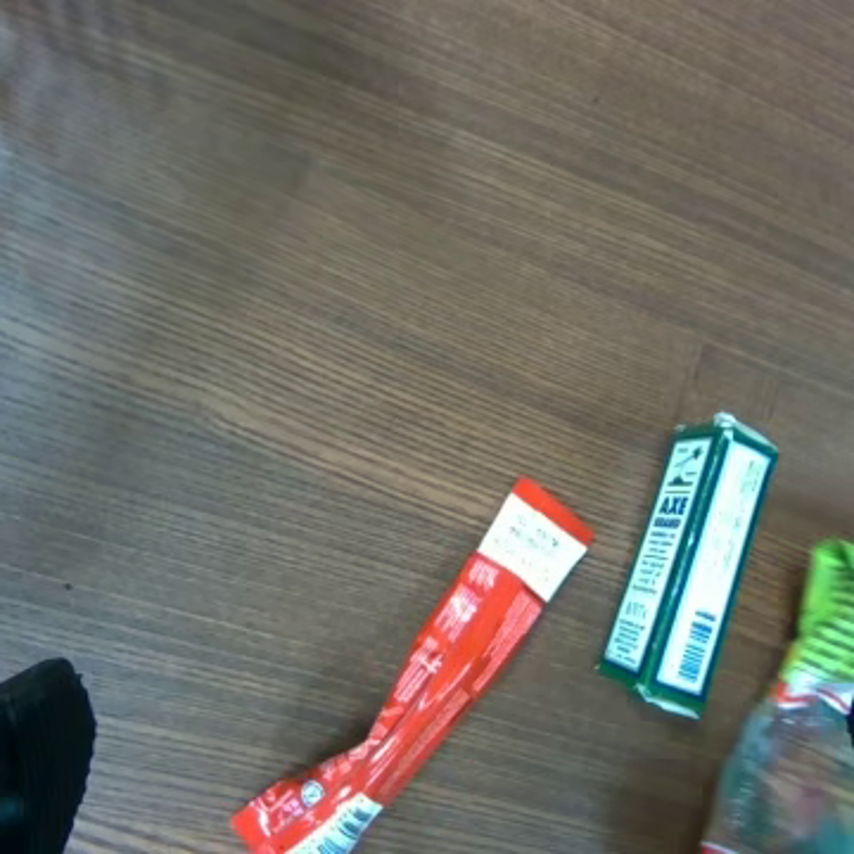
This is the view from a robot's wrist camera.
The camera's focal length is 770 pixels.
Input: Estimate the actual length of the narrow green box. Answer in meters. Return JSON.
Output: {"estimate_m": 0.098}
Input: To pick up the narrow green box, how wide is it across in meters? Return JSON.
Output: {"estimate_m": 0.036}
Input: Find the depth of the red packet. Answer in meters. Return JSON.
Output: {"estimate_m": 0.238}
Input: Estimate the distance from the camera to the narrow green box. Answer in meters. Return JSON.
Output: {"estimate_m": 0.253}
